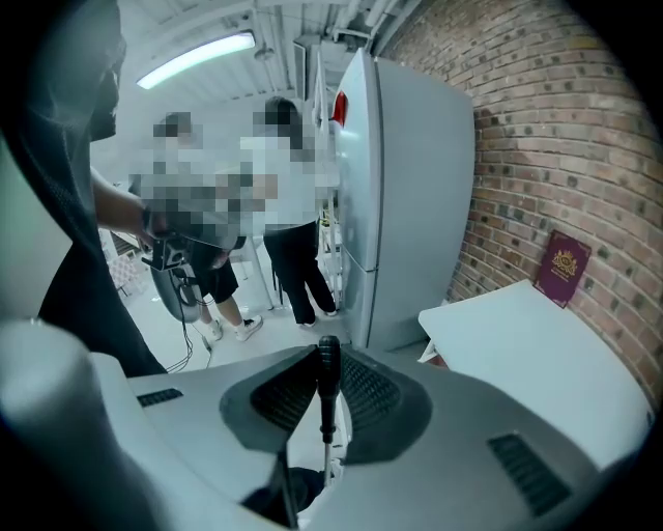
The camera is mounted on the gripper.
**Question:** Determine the distance from the spot at pixel <443, 350> to the screwdriver at <327, 399>.
Options: 3.2 inches | 11.0 inches | 7.3 inches | 4.9 inches
**Answer:** 11.0 inches

**Question:** Distance of the spot at pixel <335, 326> relative to the spot at pixel <391, 294>?
Options: 25.8 inches | 17.8 inches
**Answer:** 25.8 inches

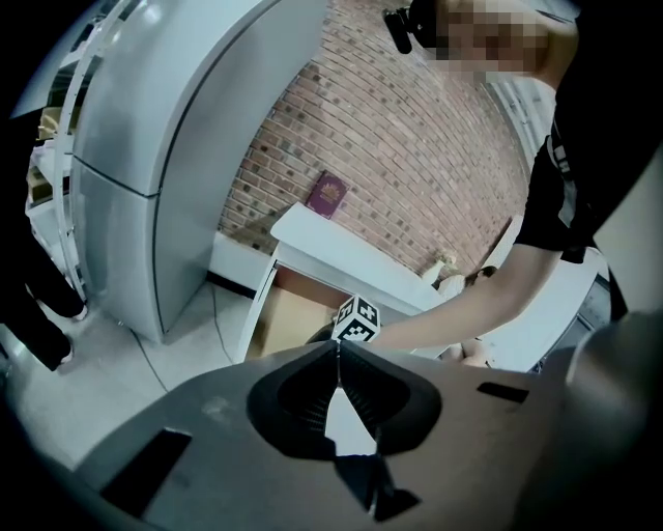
**Question:** Determine the distance from the spot at pixel <246, 235> to the spot at pixel <246, 291>.
Options: 16.1 inches | 34.6 inches
**Answer:** 16.1 inches

**Question:** Distance of the maroon booklet at <329, 193> relative to the brick wall at <415, 155>?
Options: 24.0 inches | 35.8 inches
**Answer:** 24.0 inches

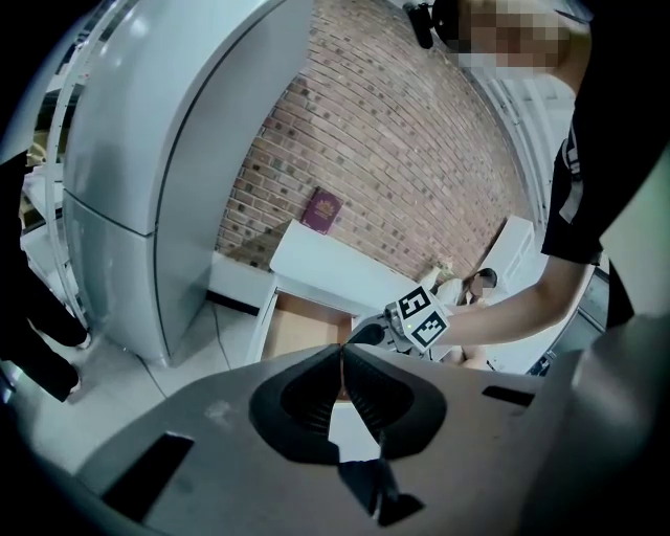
**Question:** Determine the distance from the spot at pixel <319, 317> to the spot at pixel <333, 225>.
Options: 22.6 inches | 5.4 inches | 2.6 inches | 11.0 inches
**Answer:** 22.6 inches

**Question:** Distance of the drawer at <305, 327> relative to the brick wall at <398, 137>?
Options: 44.5 inches | 62.6 inches | 88.2 inches
**Answer:** 44.5 inches

